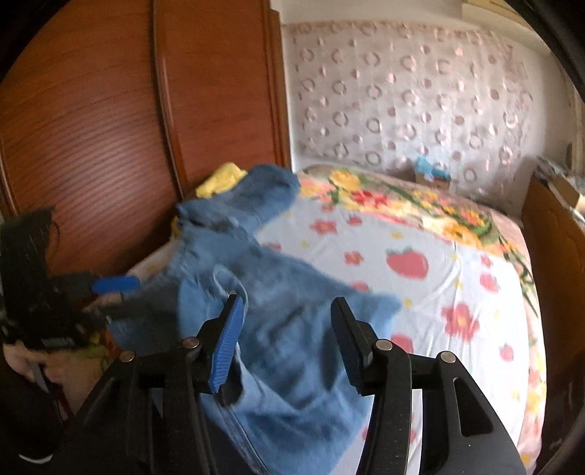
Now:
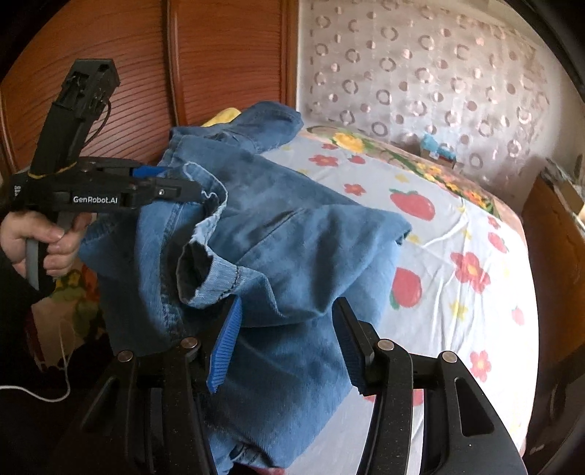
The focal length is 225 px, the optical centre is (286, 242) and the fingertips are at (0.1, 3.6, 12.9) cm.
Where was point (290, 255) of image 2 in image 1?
[303, 348]
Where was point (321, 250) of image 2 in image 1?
[326, 342]
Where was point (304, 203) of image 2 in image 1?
[310, 295]
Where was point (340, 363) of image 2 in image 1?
[342, 426]
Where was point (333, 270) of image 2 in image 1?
[337, 358]
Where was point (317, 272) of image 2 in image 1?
[324, 361]
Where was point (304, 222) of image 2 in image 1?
[311, 321]
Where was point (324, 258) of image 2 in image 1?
[329, 350]
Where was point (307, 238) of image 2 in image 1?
[314, 334]
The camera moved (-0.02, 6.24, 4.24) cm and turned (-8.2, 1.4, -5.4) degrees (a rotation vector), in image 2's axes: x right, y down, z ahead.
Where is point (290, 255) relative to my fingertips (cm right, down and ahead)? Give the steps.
Match in image 1: (303, 348)
Lens distortion: too large to triangulate
Estimated depth: about 15.6 cm
Right of the camera = (x - centre x) * depth / focal length = (290 - 286) * 15.6 / 225 = 0.3 cm
Down from the camera = (y - centre y) * depth / focal length = (255 - 242) * 15.6 / 225 = 0.9 cm
Offset = (right, down, depth) - fingertips = (0.3, 0.9, 15.6) - (0.1, 3.6, 12.9) = (0.2, -2.7, 2.7) cm
Would closing now pinch that exact spot? no
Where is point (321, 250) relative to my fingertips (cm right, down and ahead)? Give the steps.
Match in image 1: (326, 342)
Lens distortion: too large to triangulate
Estimated depth: about 15.8 cm
Right of the camera = (x - centre x) * depth / focal length = (321 - 286) * 15.8 / 225 = 2.5 cm
Down from the camera = (y - centre y) * depth / focal length = (250 - 242) * 15.8 / 225 = 0.6 cm
Offset = (right, down, depth) - fingertips = (2.5, 0.6, 15.8) - (0.1, 3.6, 12.9) = (2.4, -3.0, 2.9) cm
Would closing now pinch that exact spot? no
